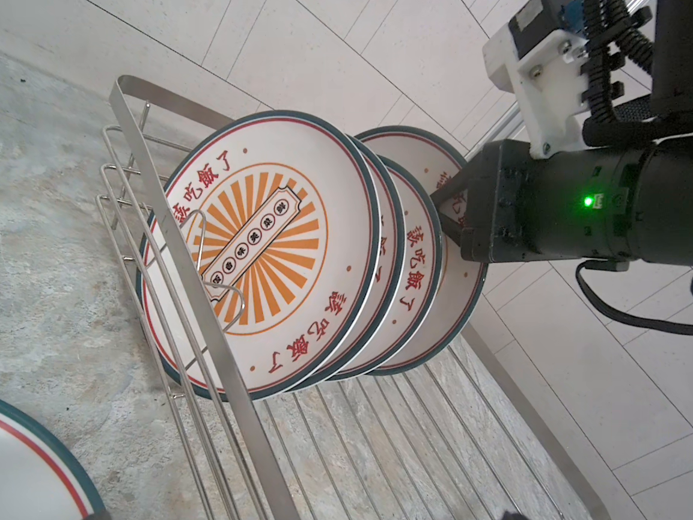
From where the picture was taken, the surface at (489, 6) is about 67.1 centimeters away.
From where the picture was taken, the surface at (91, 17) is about 43.4 centimeters away.
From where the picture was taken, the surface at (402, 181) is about 32.9 centimeters away.
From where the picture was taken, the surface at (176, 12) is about 47.2 centimeters away.
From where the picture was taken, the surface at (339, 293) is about 23.1 centimeters away.
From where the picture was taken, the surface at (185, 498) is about 22.1 centimeters away.
